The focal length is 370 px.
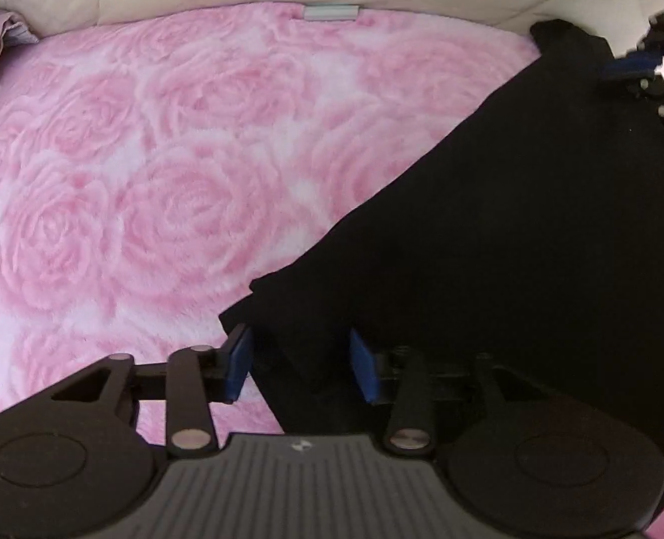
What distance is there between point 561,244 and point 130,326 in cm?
23.3

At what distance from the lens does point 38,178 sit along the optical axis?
22.8 cm

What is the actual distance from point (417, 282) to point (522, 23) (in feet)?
0.777

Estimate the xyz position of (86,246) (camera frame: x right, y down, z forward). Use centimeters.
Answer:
(-16.2, -1.4, 20.8)

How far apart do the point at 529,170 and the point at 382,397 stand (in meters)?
0.136

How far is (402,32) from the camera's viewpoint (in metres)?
0.237

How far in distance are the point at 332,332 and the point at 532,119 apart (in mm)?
148

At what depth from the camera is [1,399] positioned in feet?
0.579

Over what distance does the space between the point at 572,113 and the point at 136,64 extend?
12.88 inches

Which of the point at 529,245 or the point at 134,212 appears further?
the point at 134,212

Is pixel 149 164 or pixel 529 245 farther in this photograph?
pixel 149 164

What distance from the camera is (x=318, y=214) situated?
0.675 ft

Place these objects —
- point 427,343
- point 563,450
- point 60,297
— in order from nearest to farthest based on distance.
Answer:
point 563,450, point 427,343, point 60,297

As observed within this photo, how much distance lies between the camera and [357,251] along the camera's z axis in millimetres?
160

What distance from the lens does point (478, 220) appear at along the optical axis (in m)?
0.164

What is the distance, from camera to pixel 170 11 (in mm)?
240

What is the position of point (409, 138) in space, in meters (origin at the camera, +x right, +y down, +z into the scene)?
(0.048, -0.080, 0.216)

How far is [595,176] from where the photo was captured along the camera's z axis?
0.149m

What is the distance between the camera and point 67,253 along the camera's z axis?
0.207m

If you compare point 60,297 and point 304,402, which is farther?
point 60,297

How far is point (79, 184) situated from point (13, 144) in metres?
0.135

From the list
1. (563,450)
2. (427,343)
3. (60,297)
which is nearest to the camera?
(563,450)

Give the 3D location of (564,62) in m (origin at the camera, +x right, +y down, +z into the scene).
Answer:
(0.142, -0.120, 0.165)
